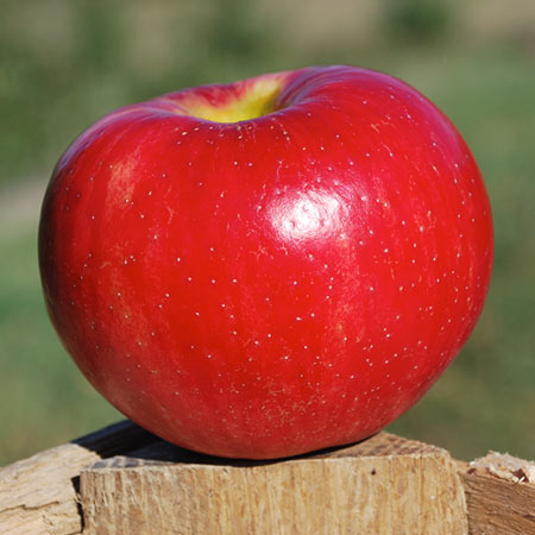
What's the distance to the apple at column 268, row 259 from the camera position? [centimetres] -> 23.8 centimetres.
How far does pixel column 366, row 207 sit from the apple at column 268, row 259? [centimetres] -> 2.0 centimetres.
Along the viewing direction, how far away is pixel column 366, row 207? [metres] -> 0.242 metres.
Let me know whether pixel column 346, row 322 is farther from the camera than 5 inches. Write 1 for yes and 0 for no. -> 1
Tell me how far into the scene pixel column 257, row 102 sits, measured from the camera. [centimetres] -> 28.8 centimetres.
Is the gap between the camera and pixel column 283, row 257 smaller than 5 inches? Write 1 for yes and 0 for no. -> 0
